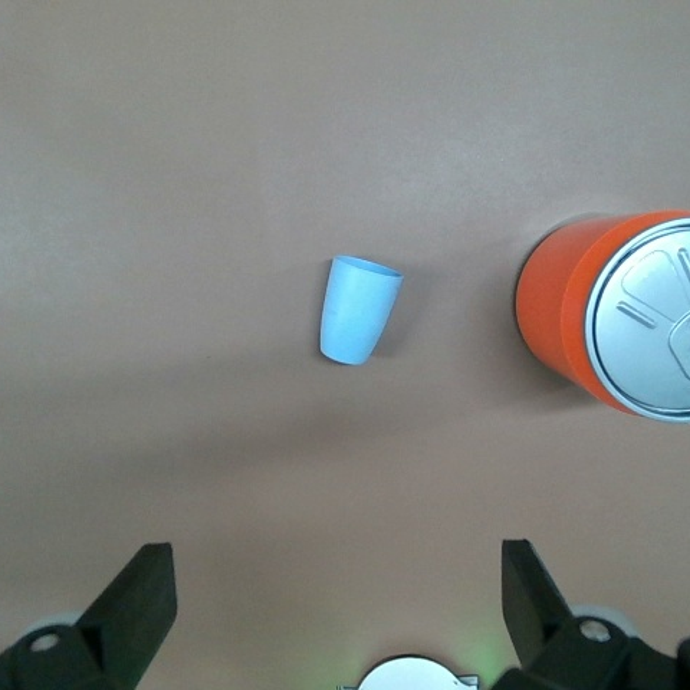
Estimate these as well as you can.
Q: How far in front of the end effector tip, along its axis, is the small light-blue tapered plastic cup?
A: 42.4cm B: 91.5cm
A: A
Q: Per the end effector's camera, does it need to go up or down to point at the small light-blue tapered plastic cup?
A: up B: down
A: A
